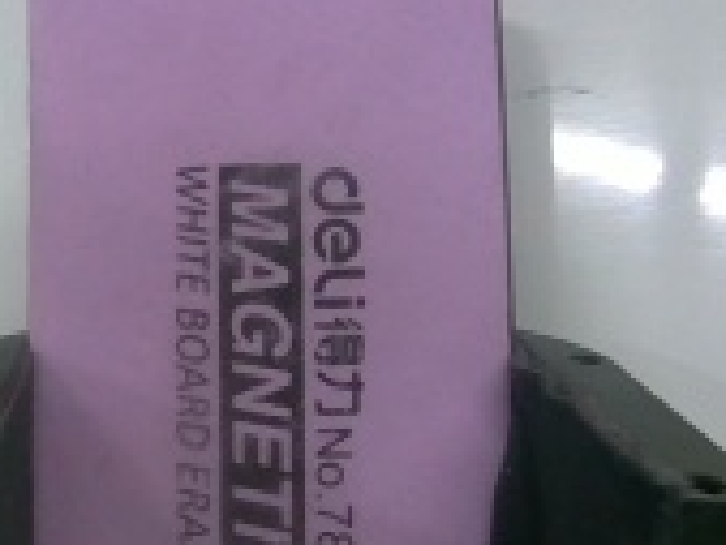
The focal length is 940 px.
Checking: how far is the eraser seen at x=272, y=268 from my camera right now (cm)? Somewhere near 9.5cm.
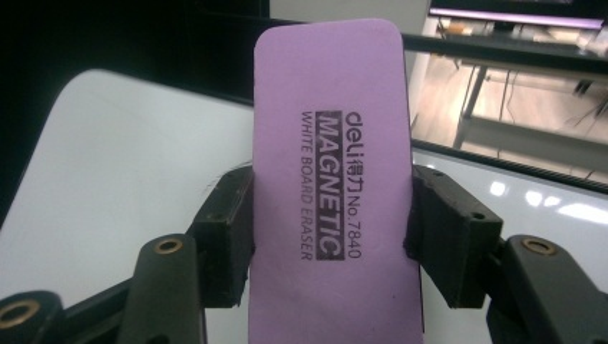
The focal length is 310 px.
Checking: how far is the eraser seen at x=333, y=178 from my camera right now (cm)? Somewhere near 9.5cm.
